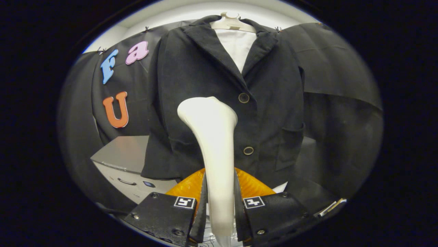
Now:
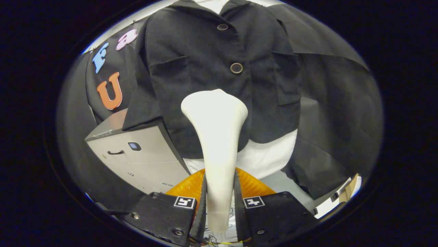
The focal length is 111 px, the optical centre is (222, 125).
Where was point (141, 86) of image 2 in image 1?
[154, 136]
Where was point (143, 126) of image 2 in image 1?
[161, 179]
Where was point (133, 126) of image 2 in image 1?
[151, 177]
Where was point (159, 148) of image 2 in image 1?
hidden
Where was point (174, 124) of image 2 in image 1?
hidden
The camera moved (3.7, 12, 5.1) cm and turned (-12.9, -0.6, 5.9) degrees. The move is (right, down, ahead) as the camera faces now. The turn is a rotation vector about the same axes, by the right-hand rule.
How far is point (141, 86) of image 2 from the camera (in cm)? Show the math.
In image 1: (154, 136)
Lens distortion: too large to triangulate
Depth ≈ 23.4 cm
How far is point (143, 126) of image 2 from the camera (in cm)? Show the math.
In image 1: (161, 179)
Lens distortion: too large to triangulate
Depth ≈ 20.2 cm
